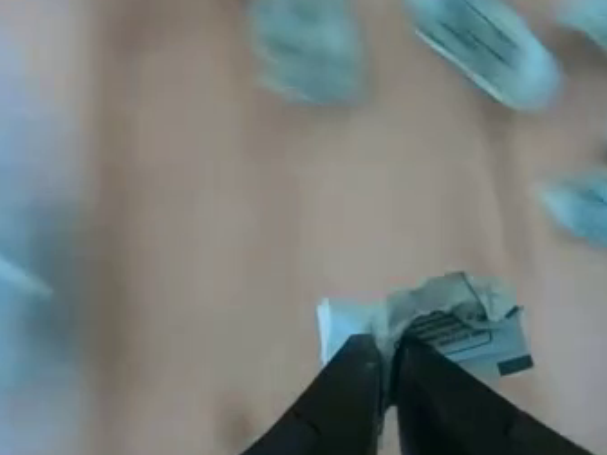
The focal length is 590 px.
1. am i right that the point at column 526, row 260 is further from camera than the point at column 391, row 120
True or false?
False
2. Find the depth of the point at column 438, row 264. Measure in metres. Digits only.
0.158
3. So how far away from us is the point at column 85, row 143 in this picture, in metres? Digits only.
0.205
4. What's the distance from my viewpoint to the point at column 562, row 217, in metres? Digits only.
0.147
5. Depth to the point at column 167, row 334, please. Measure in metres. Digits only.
0.174
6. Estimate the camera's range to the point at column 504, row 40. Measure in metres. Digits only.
0.166
